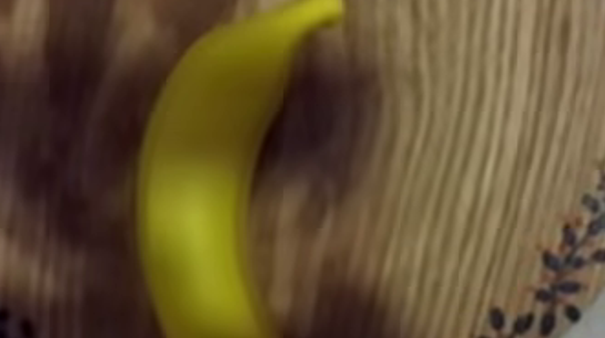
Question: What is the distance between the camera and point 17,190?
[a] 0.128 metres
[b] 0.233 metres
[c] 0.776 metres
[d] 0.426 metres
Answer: [b] 0.233 metres

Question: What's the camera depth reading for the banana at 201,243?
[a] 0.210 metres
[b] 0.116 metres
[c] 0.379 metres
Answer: [a] 0.210 metres

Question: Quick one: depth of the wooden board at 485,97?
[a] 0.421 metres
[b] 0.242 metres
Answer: [b] 0.242 metres

